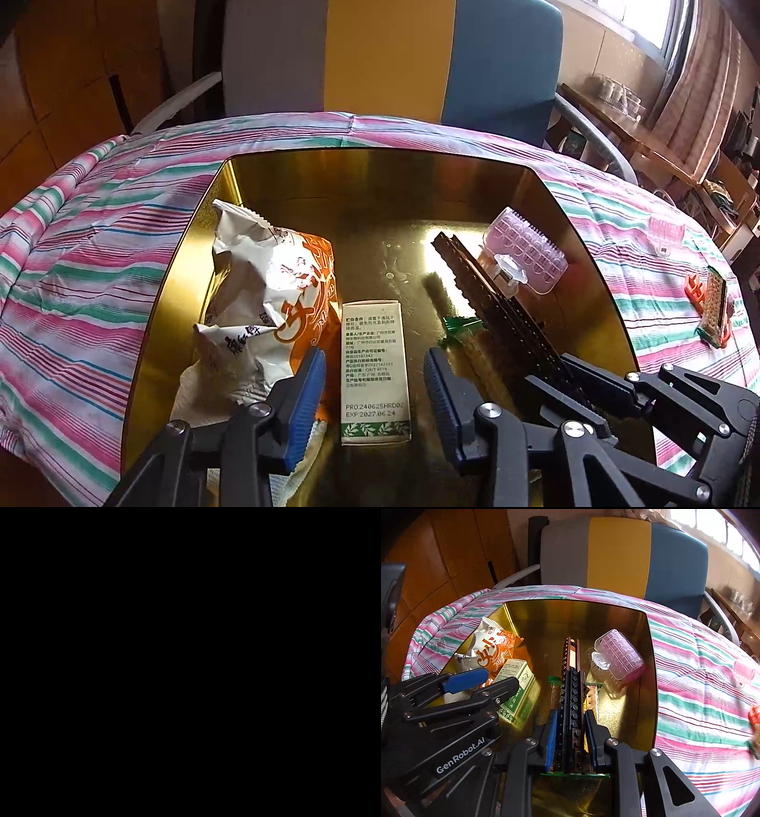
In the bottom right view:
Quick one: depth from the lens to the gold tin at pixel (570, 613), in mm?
244 millimeters
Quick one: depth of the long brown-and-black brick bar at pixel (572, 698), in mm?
119 millimeters
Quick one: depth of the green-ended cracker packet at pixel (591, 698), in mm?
149 millimeters
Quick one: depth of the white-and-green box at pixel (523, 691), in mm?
171 millimeters
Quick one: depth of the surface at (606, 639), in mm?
181 millimeters
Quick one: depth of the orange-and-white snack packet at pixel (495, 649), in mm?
161 millimeters
